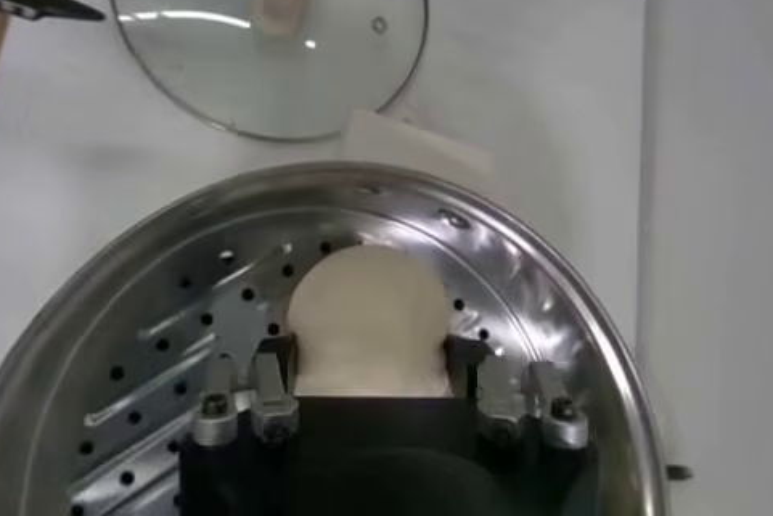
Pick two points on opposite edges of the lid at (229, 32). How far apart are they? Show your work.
True span ≈ 26.8 cm
Edge pixels: (122, 32), (425, 32)
Apparent span = 425 - 122 = 303 px
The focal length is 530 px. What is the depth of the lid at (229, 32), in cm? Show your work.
Depth = focal length · true span / apparent span = 530 · 26.8 / 303 = 46.9 cm
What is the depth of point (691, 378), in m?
0.459
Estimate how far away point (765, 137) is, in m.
0.438
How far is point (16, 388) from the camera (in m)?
0.195
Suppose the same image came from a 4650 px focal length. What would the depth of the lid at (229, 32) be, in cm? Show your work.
Depth = focal length · true span / apparent span = 4650 · 26.8 / 303 = 411.3 cm
